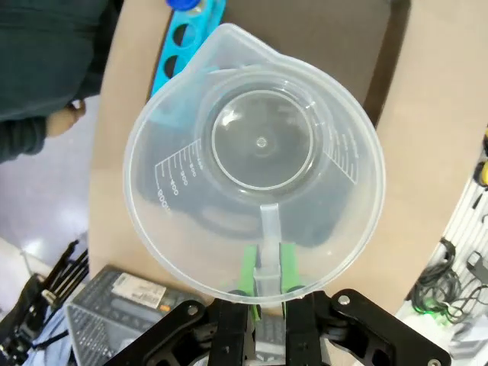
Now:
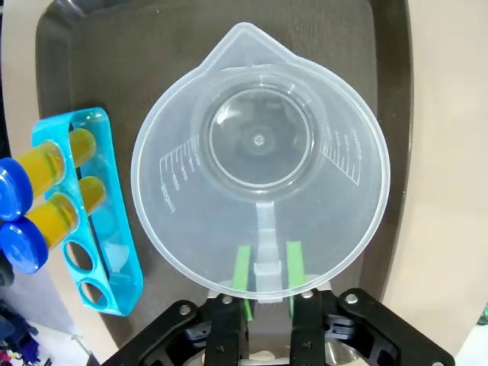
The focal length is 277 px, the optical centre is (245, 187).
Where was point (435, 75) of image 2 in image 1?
[417, 56]
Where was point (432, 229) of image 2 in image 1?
[397, 154]
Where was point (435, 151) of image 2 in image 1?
[408, 99]
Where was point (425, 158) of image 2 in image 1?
[401, 101]
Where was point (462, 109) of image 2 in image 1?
[431, 83]
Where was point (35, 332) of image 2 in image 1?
out of view
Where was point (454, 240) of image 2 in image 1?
[412, 172]
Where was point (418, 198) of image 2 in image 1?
[391, 125]
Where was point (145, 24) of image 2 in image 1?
out of view
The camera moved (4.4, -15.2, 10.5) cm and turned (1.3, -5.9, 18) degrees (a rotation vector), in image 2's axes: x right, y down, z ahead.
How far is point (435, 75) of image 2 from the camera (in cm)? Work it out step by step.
Same point in image 1: (417, 56)
Lens distortion: too large to triangulate
Estimated depth ≈ 17.9 cm
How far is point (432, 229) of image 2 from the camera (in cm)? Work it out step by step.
Same point in image 1: (397, 154)
Lens distortion: too large to triangulate
Estimated depth ≈ 22.6 cm
